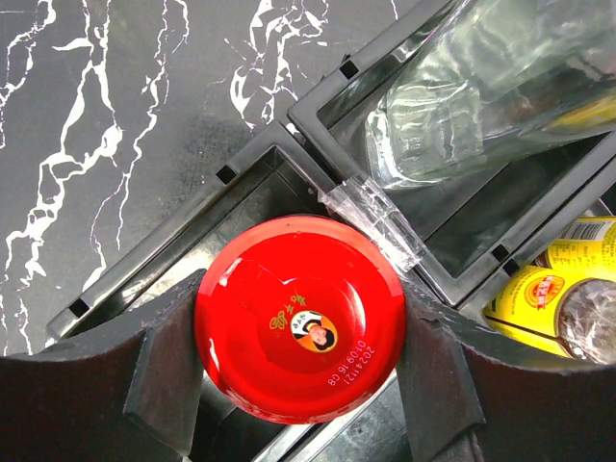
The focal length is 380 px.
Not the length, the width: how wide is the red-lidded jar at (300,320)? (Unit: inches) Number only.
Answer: 2.5
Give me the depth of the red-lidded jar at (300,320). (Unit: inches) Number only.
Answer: 4.4
